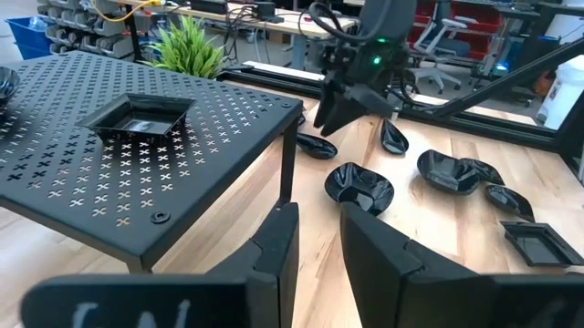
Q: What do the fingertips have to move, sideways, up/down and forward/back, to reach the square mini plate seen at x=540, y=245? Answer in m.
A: It needs 0.27 m right, 0.14 m down and 0.19 m forward.
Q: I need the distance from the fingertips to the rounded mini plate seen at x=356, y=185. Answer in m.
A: Around 0.28 m, I'd say.
